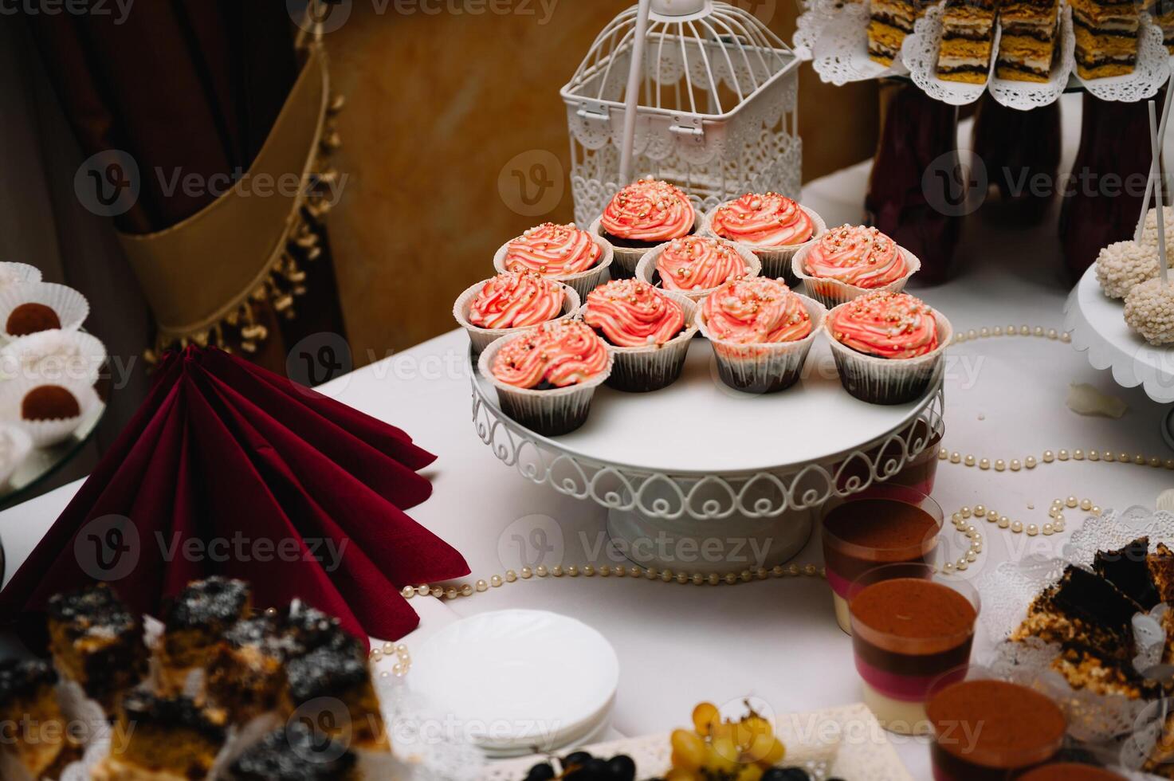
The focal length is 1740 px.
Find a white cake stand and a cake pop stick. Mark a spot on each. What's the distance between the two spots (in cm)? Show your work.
White cake stand: at (716, 461), depth ≈ 95.5 cm
Cake pop stick: at (1158, 194), depth ≈ 108.7 cm
Difference across the image ≈ 32.9 cm
Depth difference = 108.7 − 95.5 = 13.2 cm
Total distance = √(difference across the image² + depth difference²) = √(32.9² + 13.2²) = 35.4 cm
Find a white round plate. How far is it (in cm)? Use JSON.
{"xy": [519, 678], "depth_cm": 92.5}
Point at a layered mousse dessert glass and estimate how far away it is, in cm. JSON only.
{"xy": [910, 637], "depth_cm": 89.5}
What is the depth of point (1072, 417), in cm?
117.6
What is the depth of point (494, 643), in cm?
94.8
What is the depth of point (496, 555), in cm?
107.3
